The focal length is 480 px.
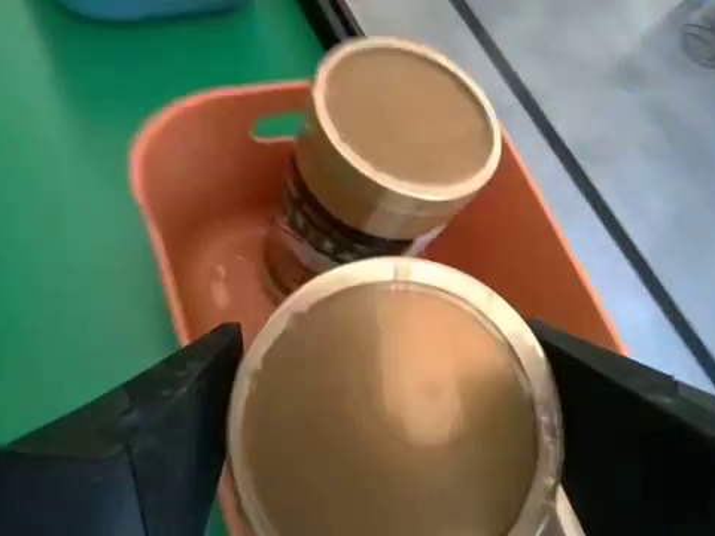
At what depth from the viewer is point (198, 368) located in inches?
3.12

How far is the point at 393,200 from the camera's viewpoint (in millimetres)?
131

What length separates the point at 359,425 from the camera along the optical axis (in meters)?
0.081

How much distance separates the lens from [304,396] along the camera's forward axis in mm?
82

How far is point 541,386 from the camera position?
0.275ft

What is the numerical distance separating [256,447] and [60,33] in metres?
0.268

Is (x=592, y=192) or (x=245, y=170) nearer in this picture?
(x=245, y=170)

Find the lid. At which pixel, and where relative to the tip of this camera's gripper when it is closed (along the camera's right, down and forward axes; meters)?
(301, 371), offset (-0.014, -0.001, -0.026)

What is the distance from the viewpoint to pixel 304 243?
164mm

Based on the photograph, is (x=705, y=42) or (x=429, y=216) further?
(x=705, y=42)

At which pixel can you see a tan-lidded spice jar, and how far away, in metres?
(389,390), 0.082 metres

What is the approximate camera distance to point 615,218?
1586mm

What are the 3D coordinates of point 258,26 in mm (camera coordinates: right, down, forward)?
(-61, -149, 293)

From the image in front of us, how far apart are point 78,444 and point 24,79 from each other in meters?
0.247

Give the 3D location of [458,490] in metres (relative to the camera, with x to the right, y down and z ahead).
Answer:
(0.016, 0.037, 0.080)

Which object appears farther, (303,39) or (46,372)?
(303,39)

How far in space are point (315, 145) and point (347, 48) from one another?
33 millimetres

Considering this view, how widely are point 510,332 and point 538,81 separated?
1.915 meters

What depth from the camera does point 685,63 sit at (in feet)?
7.054
